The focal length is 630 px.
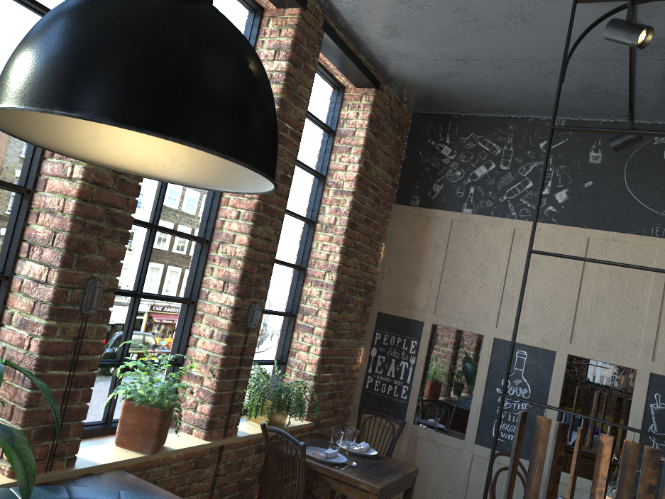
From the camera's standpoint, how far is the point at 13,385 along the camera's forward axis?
7.25 feet

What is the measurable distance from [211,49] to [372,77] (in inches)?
142

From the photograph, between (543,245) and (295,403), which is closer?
(295,403)

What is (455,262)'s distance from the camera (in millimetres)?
4912

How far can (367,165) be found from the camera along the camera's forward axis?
15.0ft

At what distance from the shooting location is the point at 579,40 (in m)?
3.06

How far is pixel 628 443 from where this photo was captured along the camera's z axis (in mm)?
2745

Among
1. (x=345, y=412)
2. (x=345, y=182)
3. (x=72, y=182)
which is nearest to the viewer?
(x=72, y=182)

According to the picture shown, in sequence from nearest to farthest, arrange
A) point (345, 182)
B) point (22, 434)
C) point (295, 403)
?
point (22, 434) < point (295, 403) < point (345, 182)

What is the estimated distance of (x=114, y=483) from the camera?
244cm

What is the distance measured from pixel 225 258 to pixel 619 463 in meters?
2.91

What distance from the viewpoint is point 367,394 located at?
5030 millimetres

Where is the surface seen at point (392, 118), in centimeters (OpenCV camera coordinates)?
(45, -101, 486)

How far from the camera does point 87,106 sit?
841 mm

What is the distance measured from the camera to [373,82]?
4439 mm

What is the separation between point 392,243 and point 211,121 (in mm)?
4277

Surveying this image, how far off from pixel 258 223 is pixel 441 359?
2.14 meters

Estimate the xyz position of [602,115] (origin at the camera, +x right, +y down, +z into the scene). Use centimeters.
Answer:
(188, -94, 459)

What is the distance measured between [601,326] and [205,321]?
107 inches

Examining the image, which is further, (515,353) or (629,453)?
(515,353)

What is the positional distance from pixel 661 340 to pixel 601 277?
1.71ft

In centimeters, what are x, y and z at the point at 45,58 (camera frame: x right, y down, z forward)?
(-42, -28, 87)
